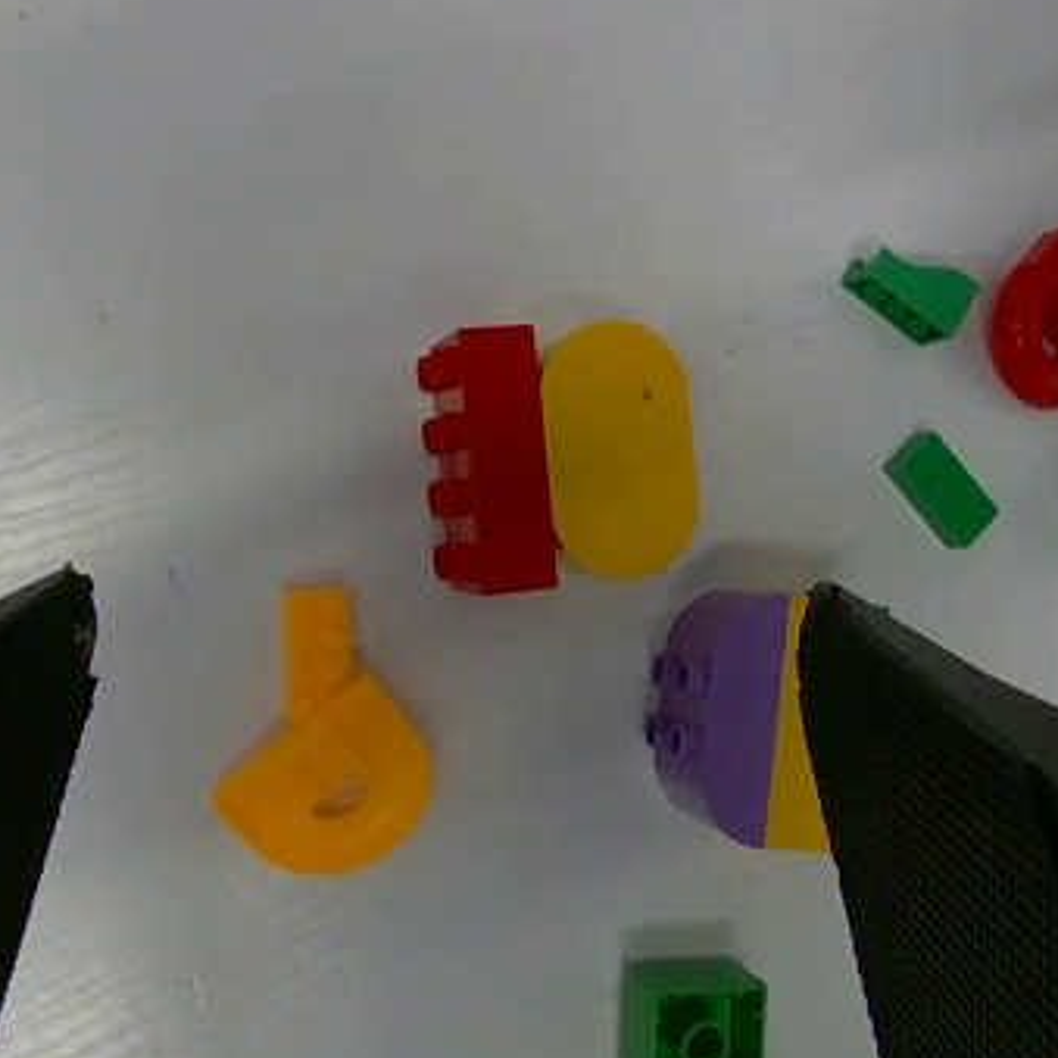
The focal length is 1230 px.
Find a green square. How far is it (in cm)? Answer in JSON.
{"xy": [691, 1012], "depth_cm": 30.9}
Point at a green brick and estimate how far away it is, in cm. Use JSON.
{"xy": [925, 472], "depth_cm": 34.6}
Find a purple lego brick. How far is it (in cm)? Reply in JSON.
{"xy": [719, 675], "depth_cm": 30.3}
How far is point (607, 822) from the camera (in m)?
0.324
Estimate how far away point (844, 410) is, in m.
0.349
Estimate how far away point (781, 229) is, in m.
0.347
